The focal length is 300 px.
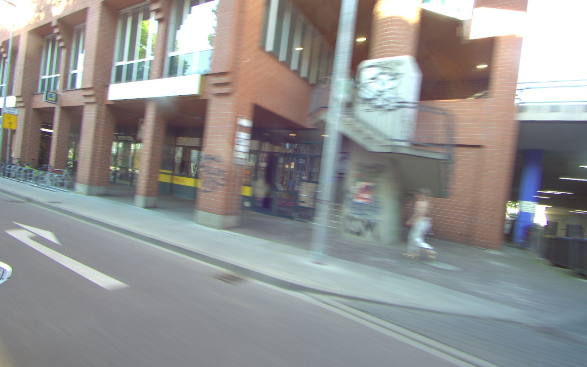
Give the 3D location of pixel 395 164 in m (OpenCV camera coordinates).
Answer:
(2.88, -0.75, 8.59)

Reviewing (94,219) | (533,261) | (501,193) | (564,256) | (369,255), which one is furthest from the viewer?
(564,256)

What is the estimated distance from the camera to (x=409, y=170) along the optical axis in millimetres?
8401

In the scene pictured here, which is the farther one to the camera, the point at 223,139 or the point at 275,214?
the point at 275,214

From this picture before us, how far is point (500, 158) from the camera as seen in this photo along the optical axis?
1050 cm

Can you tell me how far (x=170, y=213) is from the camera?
1037 centimetres

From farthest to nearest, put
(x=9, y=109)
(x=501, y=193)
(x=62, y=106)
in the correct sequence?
1. (x=9, y=109)
2. (x=62, y=106)
3. (x=501, y=193)

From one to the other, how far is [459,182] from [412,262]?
5667 mm

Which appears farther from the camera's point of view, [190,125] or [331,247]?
[190,125]

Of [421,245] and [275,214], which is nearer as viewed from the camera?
[421,245]

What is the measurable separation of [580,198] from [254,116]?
32.5m

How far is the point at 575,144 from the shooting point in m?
11.8

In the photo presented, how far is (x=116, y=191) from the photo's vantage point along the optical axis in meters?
15.2

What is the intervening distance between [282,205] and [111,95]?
334 inches

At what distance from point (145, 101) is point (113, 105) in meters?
2.27

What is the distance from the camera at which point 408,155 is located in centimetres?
730

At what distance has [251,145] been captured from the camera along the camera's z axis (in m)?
13.3

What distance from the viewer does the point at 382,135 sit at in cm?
740

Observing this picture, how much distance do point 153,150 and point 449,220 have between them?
36.4 feet

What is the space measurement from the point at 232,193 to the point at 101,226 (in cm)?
335

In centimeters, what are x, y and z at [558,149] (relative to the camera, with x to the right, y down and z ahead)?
(1083, -166, 1240)

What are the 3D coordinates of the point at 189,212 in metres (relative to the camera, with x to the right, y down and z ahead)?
(-3.86, 0.72, 11.03)

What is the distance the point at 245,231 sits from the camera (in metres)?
8.65
